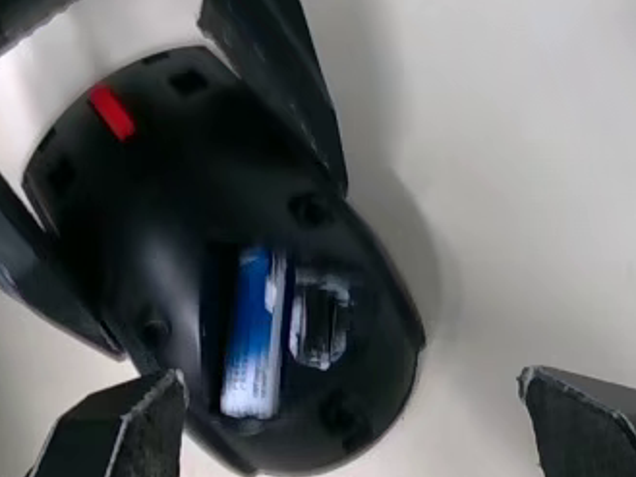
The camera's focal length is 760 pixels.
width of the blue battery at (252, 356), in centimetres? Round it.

1 centimetre

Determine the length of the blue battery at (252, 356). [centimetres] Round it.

3 centimetres

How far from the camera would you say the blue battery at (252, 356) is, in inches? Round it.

6 inches

